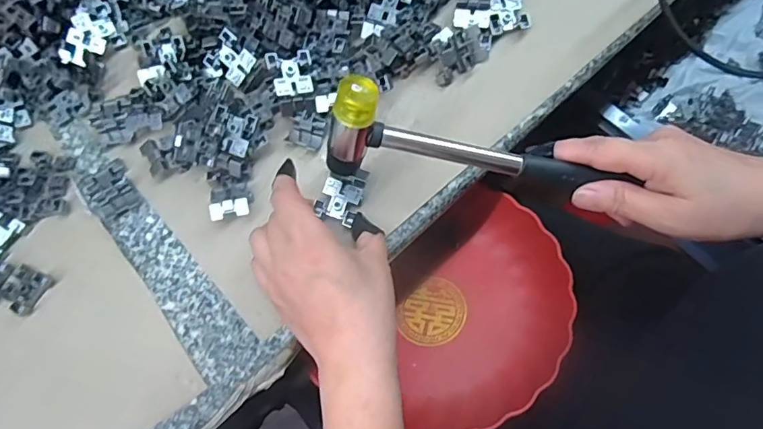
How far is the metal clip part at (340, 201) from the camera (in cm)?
35.7
